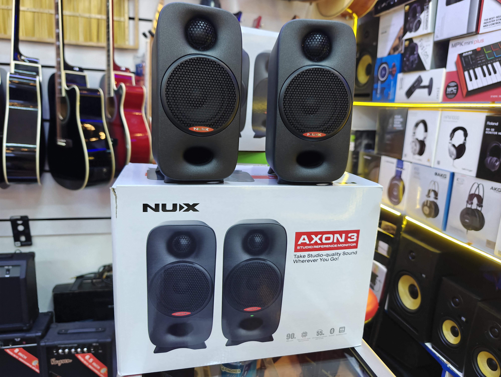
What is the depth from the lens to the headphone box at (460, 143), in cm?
127.8
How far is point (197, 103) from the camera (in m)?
0.46
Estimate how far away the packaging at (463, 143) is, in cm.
127.8
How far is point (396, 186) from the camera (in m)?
1.58
